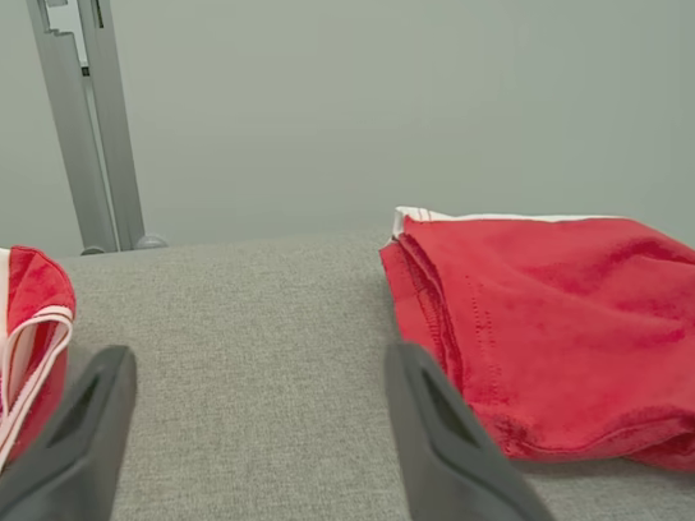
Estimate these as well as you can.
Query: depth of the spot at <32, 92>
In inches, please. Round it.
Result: Roughly 24in.
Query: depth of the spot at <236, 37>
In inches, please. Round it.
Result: Roughly 25in.
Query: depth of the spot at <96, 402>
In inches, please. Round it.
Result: Roughly 3in.
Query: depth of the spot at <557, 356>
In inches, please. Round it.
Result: Roughly 10in.
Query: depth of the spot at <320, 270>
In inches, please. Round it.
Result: Roughly 15in.
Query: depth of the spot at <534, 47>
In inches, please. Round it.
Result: Roughly 28in.
